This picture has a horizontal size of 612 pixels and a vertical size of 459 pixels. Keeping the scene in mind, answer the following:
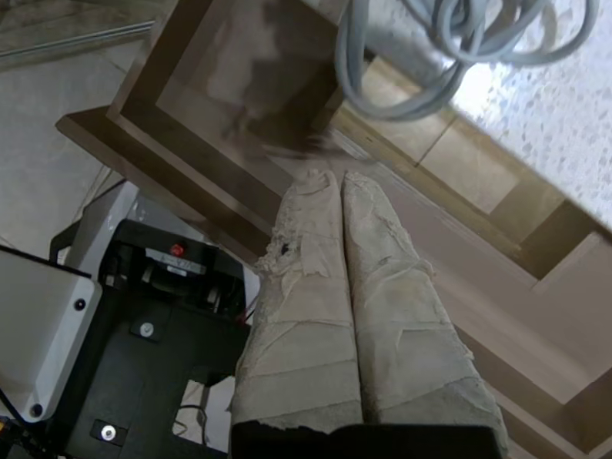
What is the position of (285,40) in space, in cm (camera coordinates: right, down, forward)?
(-3.3, -30.3, 79.7)

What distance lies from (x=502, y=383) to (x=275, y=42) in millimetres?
681

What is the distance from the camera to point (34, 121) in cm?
117.6

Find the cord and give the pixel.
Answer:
(455,8)

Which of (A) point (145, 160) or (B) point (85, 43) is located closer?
(A) point (145, 160)

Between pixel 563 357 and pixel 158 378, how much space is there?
2.522ft

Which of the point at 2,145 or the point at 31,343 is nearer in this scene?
the point at 31,343

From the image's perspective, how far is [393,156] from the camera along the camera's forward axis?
870 millimetres

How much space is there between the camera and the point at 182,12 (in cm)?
70.0

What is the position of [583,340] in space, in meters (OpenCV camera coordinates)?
(0.485, 0.195, 0.895)

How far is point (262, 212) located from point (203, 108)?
0.22 metres

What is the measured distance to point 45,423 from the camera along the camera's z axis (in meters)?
0.42

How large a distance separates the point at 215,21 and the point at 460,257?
1.852 feet

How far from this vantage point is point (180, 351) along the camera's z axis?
0.42m

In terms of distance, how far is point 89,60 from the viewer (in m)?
1.11

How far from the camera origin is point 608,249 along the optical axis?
83.1 centimetres

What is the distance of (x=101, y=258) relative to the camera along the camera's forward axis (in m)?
0.94

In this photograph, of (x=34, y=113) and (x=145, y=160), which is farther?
(x=34, y=113)

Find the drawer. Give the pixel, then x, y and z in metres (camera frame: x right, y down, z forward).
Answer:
(601, 315), at (0.506, 0.147, 0.874)
